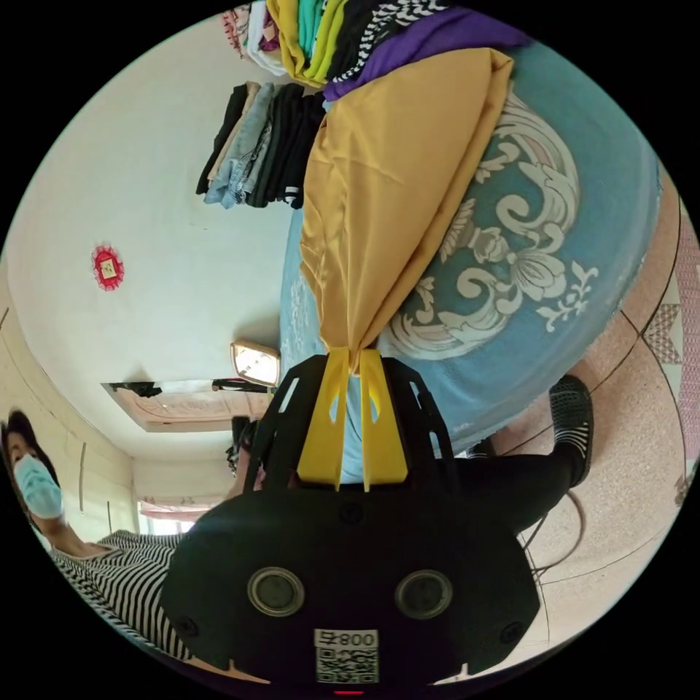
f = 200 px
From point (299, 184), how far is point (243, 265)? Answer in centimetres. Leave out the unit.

70.8

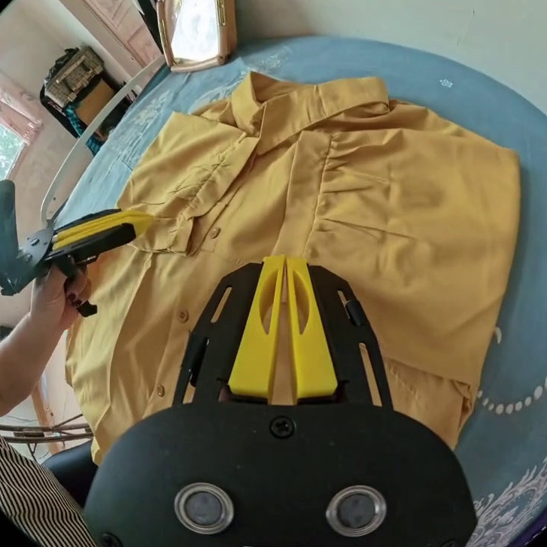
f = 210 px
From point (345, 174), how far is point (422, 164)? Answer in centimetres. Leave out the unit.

9.1

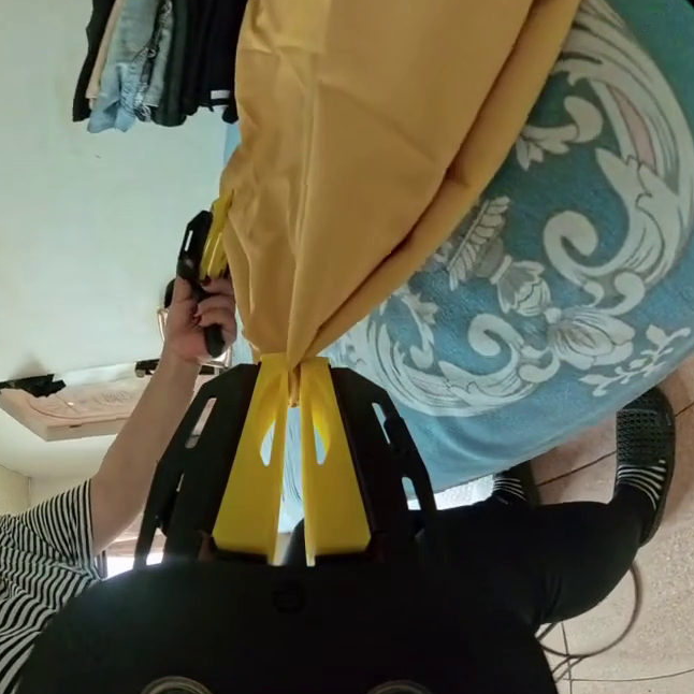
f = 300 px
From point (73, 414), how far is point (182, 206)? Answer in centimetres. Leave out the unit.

215.2

